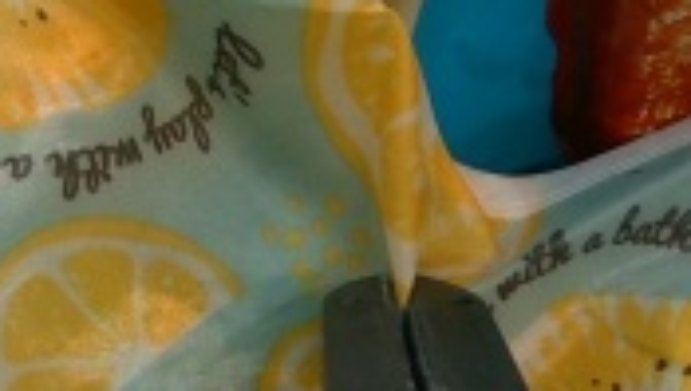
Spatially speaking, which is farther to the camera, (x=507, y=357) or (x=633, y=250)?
(x=633, y=250)

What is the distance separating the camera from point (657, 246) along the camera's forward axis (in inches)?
4.44

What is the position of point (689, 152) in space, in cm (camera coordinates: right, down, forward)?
(4.3, -0.5, 11.0)

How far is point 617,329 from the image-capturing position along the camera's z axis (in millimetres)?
110

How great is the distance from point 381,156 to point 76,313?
0.129ft

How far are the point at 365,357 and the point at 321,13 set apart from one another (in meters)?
0.04

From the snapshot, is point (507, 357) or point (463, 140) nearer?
point (507, 357)

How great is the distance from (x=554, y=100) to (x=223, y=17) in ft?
0.14

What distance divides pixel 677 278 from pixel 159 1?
7.3cm

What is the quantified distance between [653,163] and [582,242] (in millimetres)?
13

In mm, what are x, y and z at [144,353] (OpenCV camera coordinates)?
(-24, 19, 98)

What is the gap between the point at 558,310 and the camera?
0.11 m

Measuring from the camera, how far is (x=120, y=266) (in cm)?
10.0

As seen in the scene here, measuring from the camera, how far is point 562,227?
111mm

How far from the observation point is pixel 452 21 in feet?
0.32

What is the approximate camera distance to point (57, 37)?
10.5 cm

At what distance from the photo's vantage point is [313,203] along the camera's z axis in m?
0.10

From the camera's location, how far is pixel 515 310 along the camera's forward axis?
112mm

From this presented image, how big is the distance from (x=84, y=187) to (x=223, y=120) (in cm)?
1.8

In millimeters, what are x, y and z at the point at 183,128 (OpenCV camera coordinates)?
(-19, -8, 104)
